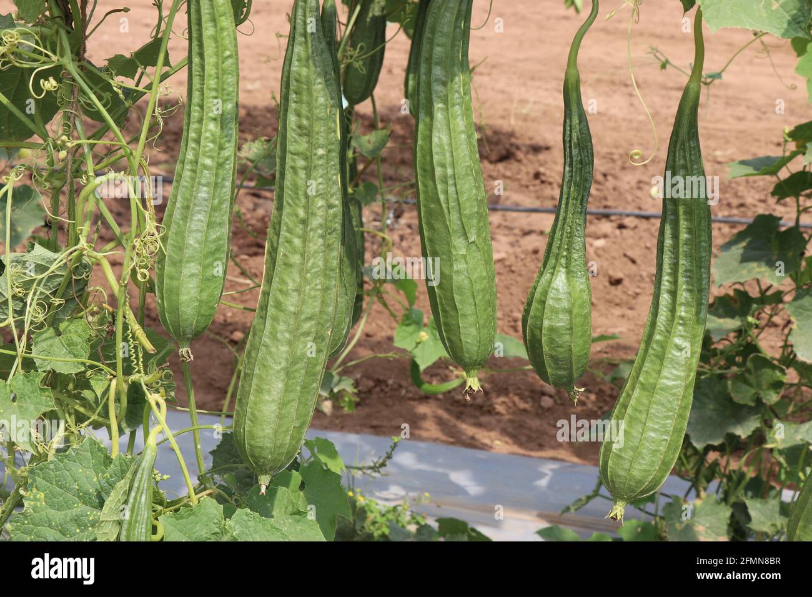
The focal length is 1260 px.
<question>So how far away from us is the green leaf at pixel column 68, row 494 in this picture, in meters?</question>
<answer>0.912m</answer>
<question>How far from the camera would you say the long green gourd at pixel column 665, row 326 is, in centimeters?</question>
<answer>91.2cm</answer>
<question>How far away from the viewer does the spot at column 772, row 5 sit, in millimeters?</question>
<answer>846mm</answer>
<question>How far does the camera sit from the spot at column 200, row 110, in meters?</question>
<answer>0.851m</answer>
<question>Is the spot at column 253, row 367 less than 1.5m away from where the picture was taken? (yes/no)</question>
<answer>Yes</answer>
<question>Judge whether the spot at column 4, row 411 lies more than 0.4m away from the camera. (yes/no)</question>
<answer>Yes</answer>
